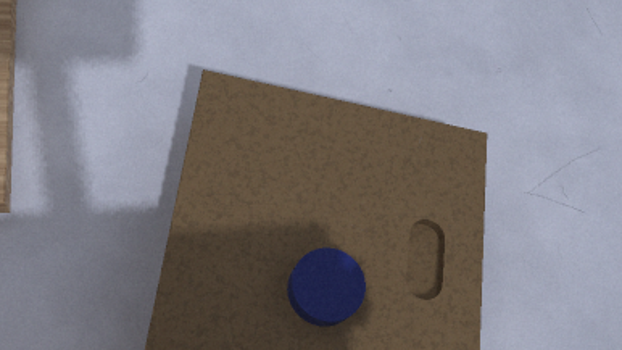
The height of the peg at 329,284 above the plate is 1 centimetre.
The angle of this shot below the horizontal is 64°.
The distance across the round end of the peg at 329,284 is 3 centimetres.
